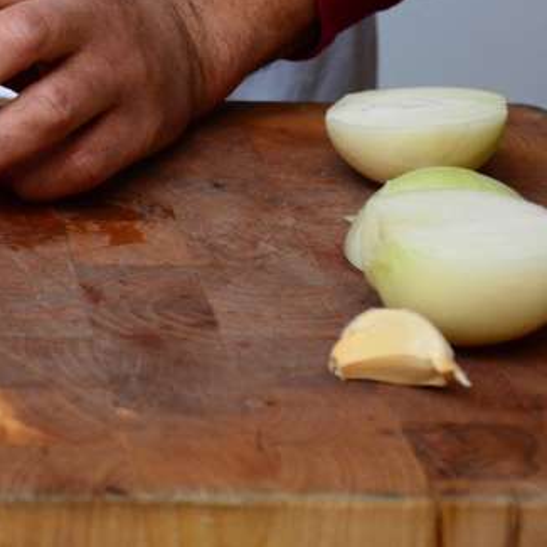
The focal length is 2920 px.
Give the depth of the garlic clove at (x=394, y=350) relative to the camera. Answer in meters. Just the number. 1.077
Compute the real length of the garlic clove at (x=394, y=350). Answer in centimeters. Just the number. 5.0
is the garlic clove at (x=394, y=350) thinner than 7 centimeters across Yep
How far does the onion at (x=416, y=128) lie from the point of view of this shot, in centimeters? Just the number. 126.4
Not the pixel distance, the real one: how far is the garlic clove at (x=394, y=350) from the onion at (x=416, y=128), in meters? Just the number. 0.207
